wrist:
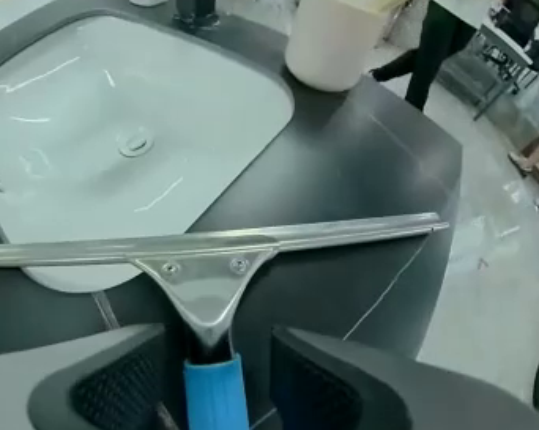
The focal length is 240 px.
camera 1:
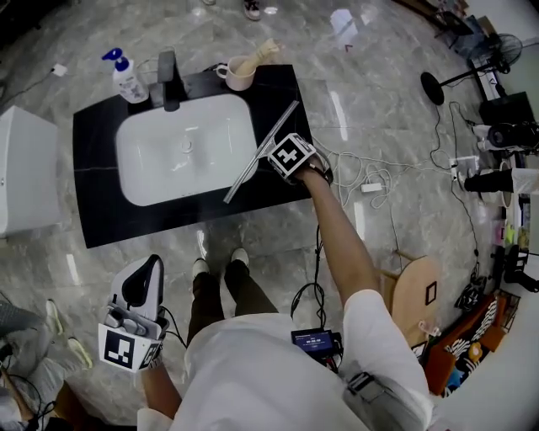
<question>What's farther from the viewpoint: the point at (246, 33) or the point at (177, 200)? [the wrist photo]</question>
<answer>point at (246, 33)</answer>
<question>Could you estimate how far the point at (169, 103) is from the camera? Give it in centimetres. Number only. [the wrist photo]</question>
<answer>20.8</answer>
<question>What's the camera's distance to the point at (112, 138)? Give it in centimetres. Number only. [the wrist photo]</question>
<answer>18.0</answer>
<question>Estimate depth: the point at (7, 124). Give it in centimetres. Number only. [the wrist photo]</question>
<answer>15.2</answer>
